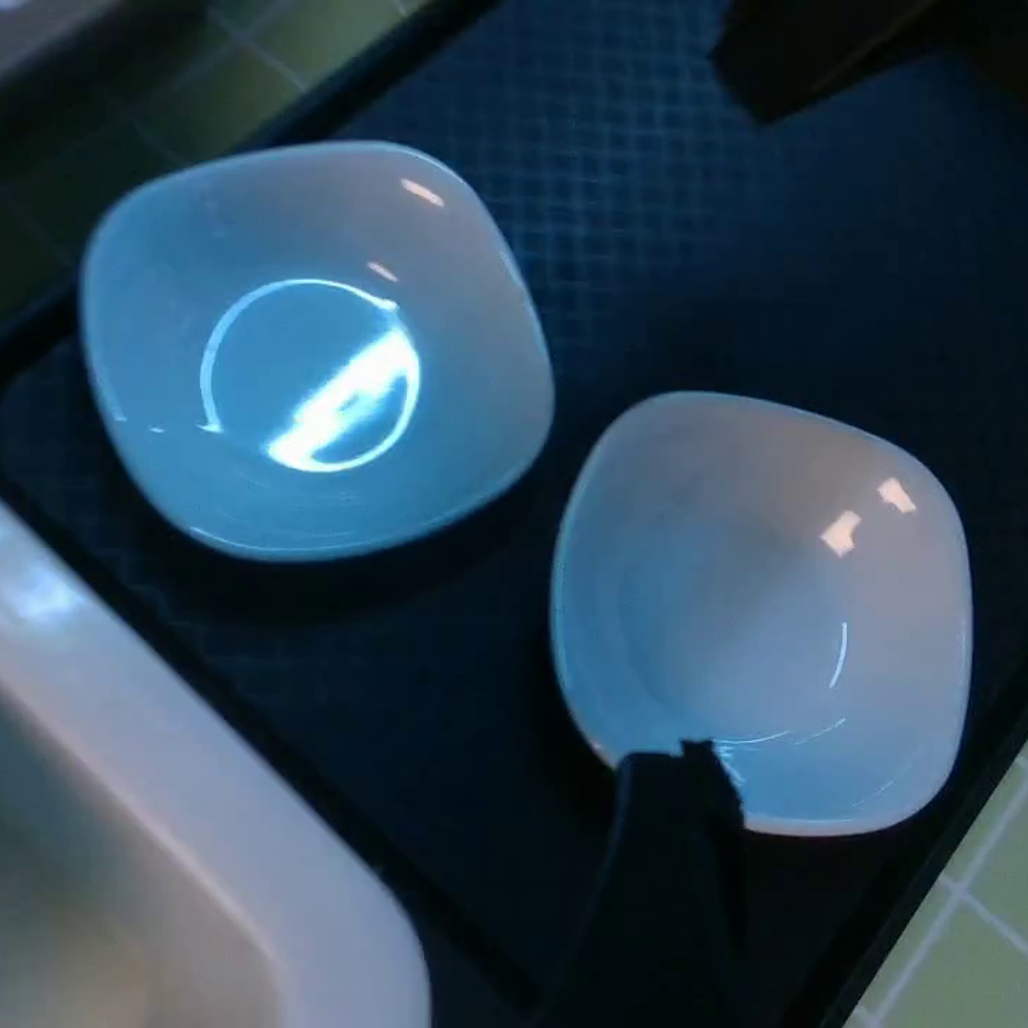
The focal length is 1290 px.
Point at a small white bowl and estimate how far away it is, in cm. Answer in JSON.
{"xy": [760, 554], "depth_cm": 40.0}
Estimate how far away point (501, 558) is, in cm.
38.6
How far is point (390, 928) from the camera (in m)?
0.21
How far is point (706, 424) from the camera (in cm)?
39.2
